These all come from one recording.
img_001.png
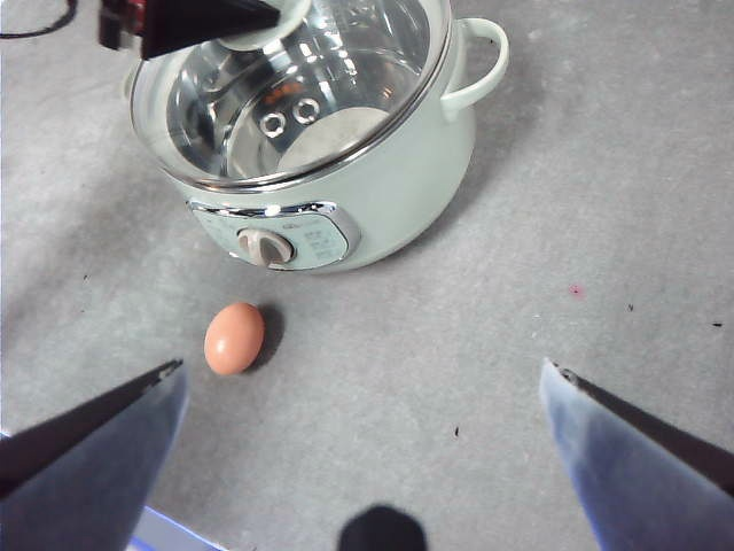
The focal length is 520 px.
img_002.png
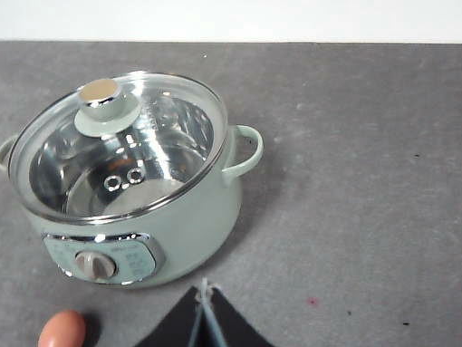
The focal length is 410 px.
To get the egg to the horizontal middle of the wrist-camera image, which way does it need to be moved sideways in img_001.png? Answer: Right.
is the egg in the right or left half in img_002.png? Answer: Left.
